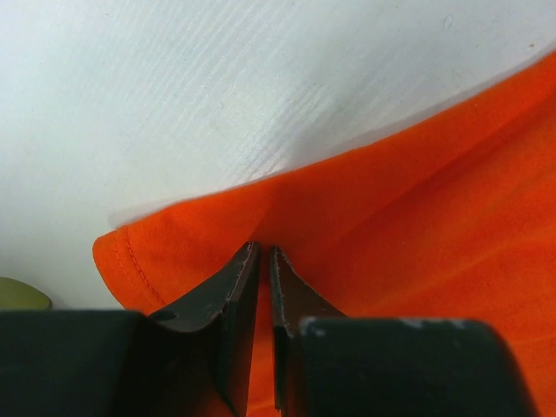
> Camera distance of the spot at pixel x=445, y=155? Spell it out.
One hundred twenty-two millimetres
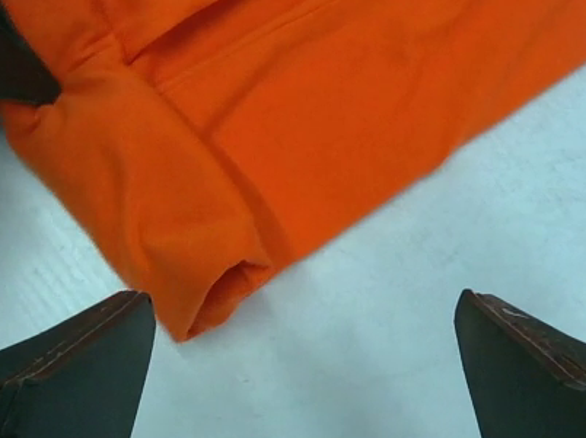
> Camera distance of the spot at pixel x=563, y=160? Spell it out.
Two hundred seventy-three millimetres
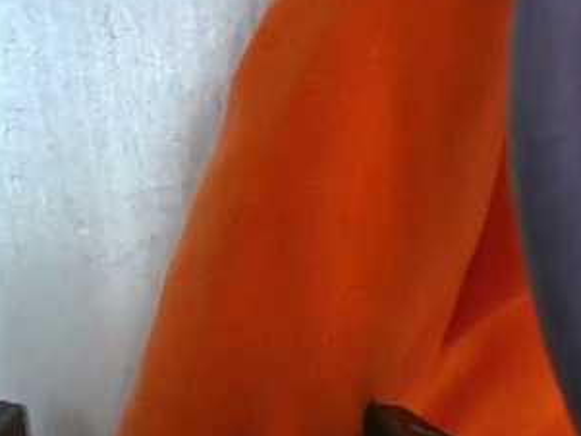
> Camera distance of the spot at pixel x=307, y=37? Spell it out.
One hundred twenty-five millimetres
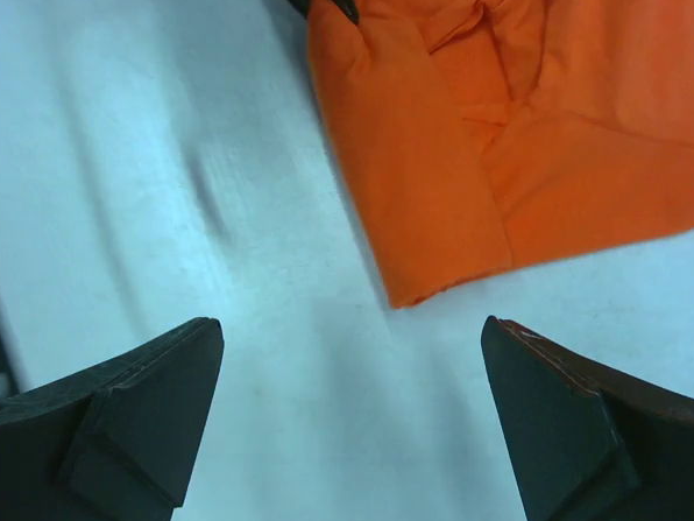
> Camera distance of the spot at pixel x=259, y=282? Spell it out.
Two hundred forty-three millimetres
